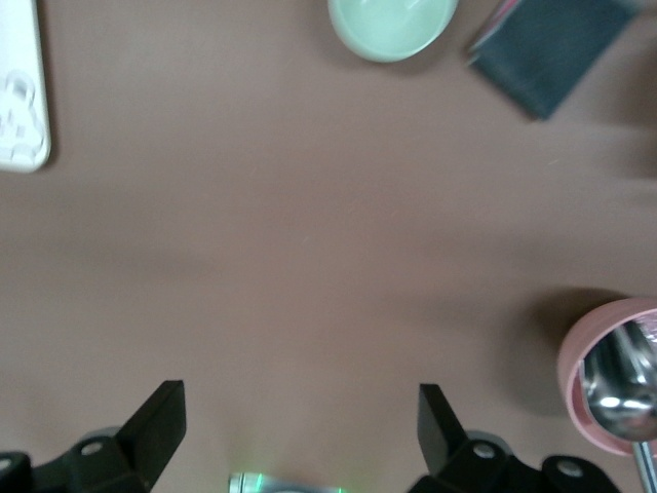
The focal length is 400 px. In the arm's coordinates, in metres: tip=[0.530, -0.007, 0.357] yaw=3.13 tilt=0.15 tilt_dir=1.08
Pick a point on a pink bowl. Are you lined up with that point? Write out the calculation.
Pink bowl: at (601, 320)
Spot straight below the gripper: (338, 227)
Gap right in the picture: about 0.298 m
Gap up in the picture: about -0.094 m
Picture right, in the arm's axes = (cos(yaw), sin(yaw)) = (cos(3.13), sin(3.13)) = (-1.000, 0.012)
Picture up, in the arm's axes = (-sin(yaw), cos(yaw)) = (-0.012, -1.000)
Move = gap right * picture right + gap up * picture up = 0.298 * (-1.000, 0.012) + (-0.094) * (-0.012, -1.000) = (-0.297, 0.098) m
Goal = tip + move = (0.530, -0.007) + (-0.297, 0.098) = (0.233, 0.091) m
Distance to move = sqrt((-0.297)^2 + 0.098^2) = 0.313 m
Lined up (within 0.02 m)? 0.313 >= 0.02, so no
